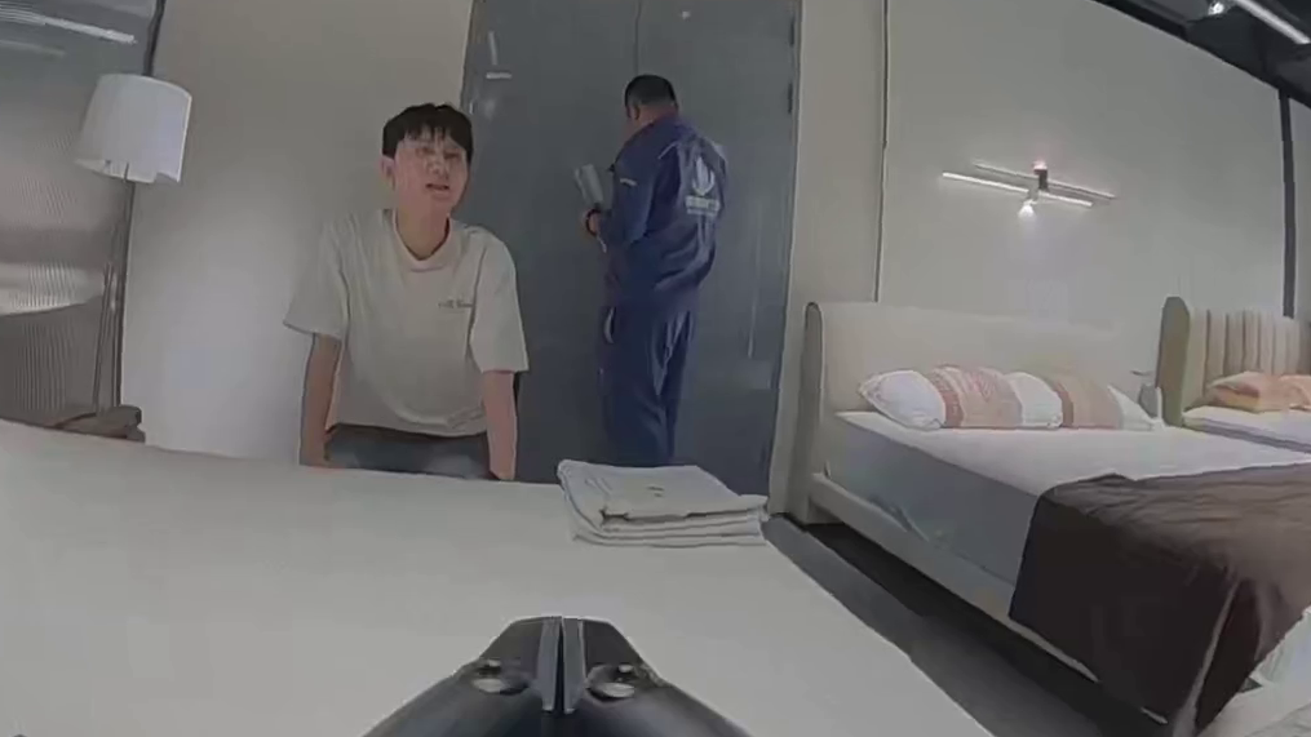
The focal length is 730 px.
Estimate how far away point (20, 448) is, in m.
1.068
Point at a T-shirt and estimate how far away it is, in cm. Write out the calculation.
Position in the image: (415, 323)
Edge pixels: (289, 307), (522, 337)
Size in pixels = √((522 - 289)² + (337 - 307)²) = 235 px
True size ≈ 49.6 cm
Depth = focal length · true size / size in pixels = 730 · 49.6 / 235 = 154.1 cm
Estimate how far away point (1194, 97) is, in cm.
338.5
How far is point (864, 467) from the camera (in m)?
2.468
